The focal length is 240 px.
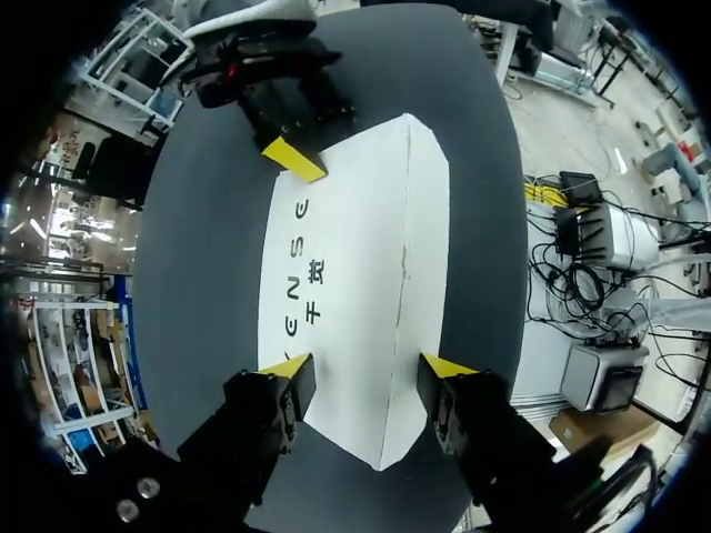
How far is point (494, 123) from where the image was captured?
187mm

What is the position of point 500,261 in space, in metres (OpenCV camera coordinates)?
(0.118, -0.012, 0.182)

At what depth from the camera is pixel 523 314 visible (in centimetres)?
17.4

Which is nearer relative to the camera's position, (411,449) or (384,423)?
(384,423)

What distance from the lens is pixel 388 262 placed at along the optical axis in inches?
4.27

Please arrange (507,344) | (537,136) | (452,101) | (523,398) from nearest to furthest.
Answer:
(507,344) < (452,101) < (523,398) < (537,136)

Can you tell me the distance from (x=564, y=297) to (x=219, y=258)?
106.8 cm

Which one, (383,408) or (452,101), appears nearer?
(383,408)

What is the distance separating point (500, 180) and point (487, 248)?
7.1 centimetres

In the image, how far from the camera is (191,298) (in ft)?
0.883

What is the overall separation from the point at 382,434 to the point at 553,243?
3.261 ft

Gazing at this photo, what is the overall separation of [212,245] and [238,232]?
52mm

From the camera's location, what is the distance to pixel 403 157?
108 millimetres

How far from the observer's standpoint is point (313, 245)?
143mm

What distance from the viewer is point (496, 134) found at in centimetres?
18.6

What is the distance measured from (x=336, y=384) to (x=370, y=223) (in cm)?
9.0

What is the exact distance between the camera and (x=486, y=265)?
0.185 meters

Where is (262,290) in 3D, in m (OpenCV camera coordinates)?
(-0.086, 0.013, 0.182)

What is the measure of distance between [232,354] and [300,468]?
0.566 ft

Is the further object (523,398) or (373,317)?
(523,398)

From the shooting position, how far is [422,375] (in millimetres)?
108

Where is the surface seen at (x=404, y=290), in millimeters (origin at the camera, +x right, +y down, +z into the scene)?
(18, 7, 105)

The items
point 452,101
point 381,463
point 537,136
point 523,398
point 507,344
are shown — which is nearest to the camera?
point 381,463
